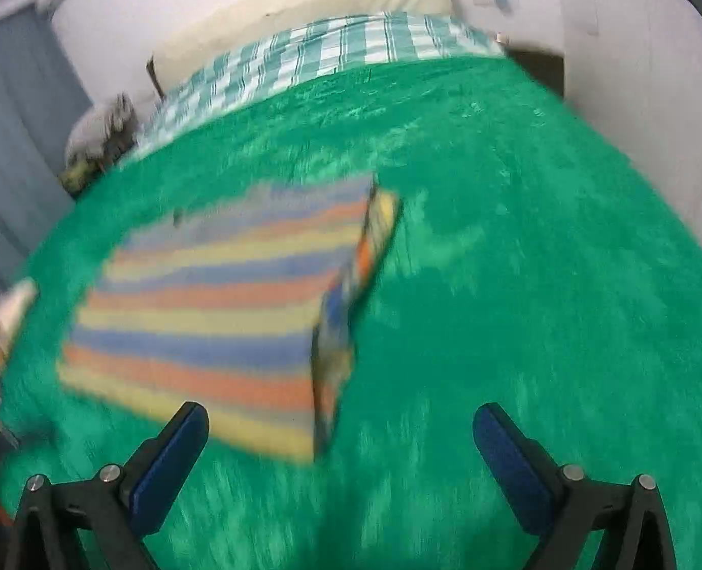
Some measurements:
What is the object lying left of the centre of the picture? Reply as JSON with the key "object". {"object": "folded striped cloth"}
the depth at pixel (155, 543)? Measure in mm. 126
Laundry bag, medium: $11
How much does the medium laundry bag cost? The medium laundry bag costs $11.
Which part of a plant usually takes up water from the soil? The roots usually take up water from the soil.
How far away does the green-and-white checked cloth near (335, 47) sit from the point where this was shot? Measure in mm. 964
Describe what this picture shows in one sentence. A two-fingered gripper is held over a green-covered surface that looks like a bed, with a folded striped cloth lying on it and a green-and-white checked cloth at the far end.
